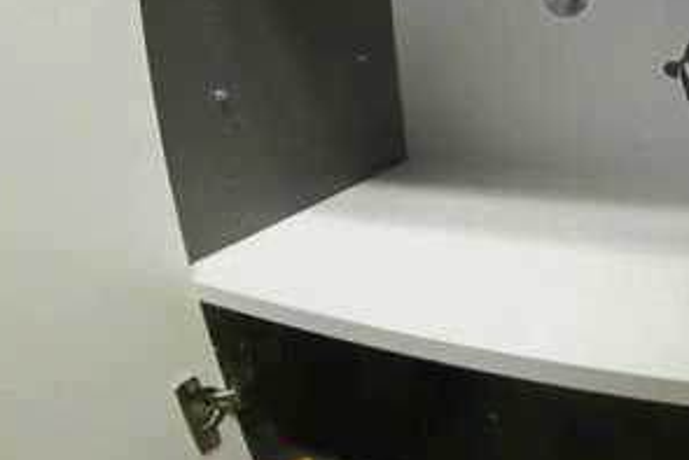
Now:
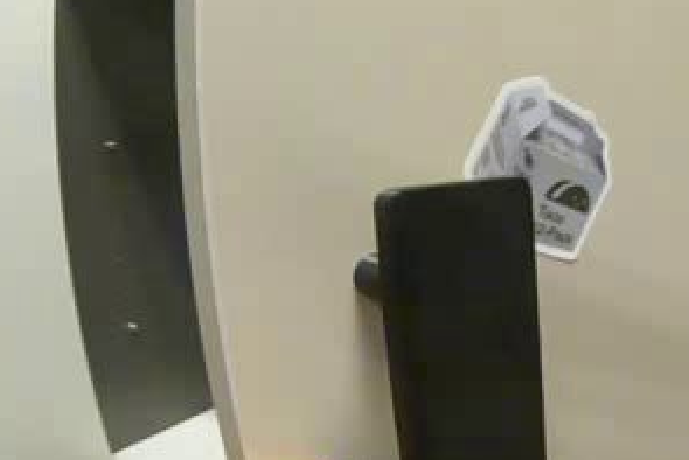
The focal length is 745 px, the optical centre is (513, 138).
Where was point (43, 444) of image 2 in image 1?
[98, 260]
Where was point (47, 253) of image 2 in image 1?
[114, 5]
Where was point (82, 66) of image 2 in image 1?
out of view
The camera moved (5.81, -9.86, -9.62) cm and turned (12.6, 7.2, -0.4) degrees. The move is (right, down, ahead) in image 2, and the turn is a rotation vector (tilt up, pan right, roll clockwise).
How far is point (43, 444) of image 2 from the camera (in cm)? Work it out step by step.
In image 1: (98, 260)
Lens distortion: too large to triangulate
Depth ~ 40.5 cm
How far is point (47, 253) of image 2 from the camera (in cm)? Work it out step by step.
In image 1: (114, 5)
Lens distortion: too large to triangulate
Depth ~ 44.5 cm
